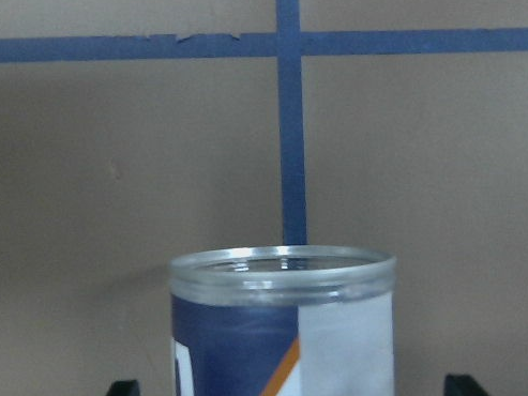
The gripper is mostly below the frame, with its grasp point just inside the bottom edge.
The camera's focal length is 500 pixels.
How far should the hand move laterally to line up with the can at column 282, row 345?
0.2 centimeters to the left.

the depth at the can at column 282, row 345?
Roughly 16.1 centimeters.

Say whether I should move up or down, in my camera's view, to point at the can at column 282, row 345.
Up.

